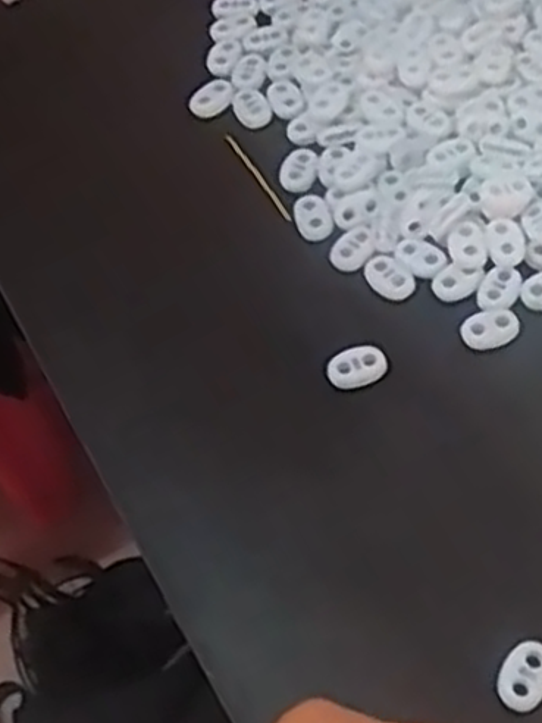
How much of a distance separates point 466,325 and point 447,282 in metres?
0.02

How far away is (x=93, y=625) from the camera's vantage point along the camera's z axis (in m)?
1.14

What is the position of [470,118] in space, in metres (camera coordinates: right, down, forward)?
(0.087, -0.105, 0.453)

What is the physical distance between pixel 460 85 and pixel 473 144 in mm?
35

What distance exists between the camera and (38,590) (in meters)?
1.16

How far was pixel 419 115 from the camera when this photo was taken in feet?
1.51

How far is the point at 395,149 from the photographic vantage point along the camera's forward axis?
1.482 ft

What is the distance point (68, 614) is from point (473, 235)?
85.2 centimetres

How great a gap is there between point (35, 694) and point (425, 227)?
0.86 metres

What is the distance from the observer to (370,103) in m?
0.47

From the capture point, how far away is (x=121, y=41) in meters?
0.69

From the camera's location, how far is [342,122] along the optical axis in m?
0.47

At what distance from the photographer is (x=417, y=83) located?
1.526 ft

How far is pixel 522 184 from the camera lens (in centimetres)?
42.9

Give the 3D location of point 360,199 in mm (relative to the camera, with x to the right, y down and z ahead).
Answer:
(38, -68, 444)

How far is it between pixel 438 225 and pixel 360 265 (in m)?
0.04

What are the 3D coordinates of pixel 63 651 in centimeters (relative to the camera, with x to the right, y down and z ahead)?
(-21.7, 30.6, 113.4)
